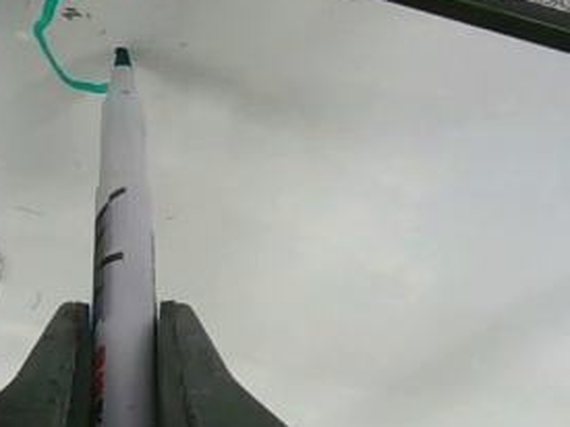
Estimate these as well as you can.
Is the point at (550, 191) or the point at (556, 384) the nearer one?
The point at (550, 191)

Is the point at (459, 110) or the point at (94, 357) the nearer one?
The point at (94, 357)

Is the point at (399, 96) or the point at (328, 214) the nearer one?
The point at (399, 96)

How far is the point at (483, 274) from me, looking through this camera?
0.220 meters

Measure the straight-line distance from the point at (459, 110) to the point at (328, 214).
0.041 meters

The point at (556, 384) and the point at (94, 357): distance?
0.166 meters

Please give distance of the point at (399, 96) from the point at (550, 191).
0.042 meters

